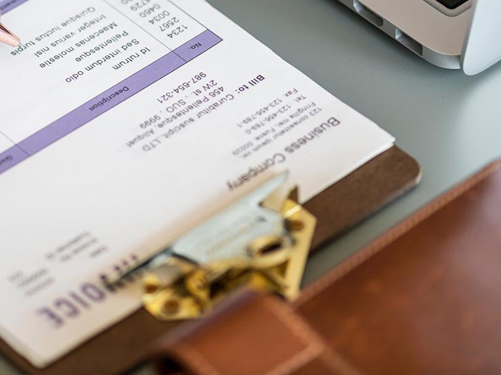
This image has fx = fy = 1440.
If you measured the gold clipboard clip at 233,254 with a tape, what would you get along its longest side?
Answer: 61 mm
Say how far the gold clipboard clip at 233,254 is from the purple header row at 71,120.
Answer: 89 mm
